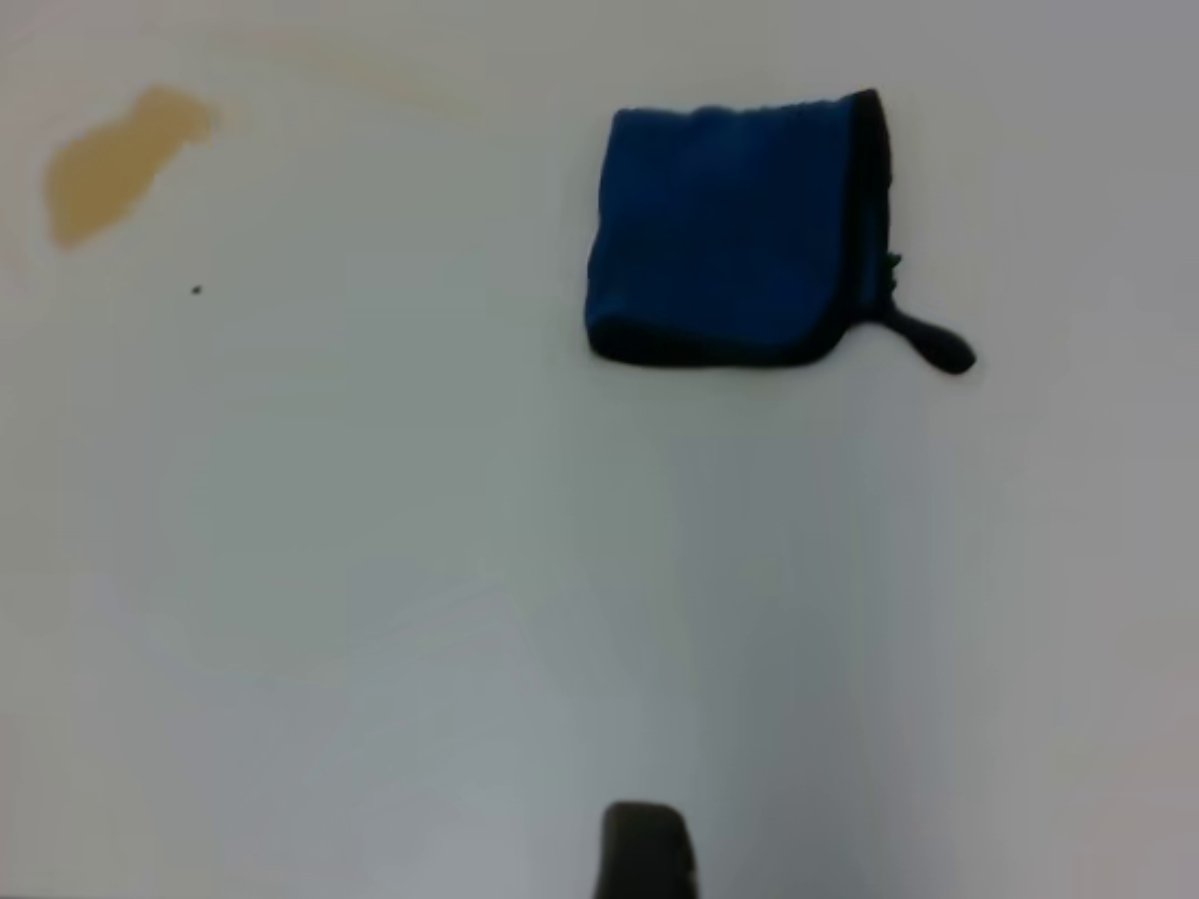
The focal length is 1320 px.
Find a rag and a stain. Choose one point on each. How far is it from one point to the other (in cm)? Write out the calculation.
Rag: at (732, 229), depth ≈ 54.1 cm
Stain: at (122, 164), depth ≈ 58.2 cm
Difference in the image plane ≈ 26.1 cm
Depth difference = 58.2 − 54.1 = 4.1 cm
Straight-line distance = √(difference in the image plane² + depth difference²) = √(26.1² + 4.1²) = 26.4 cm
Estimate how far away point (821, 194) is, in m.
0.536
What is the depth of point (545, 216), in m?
0.561
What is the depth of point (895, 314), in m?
0.536
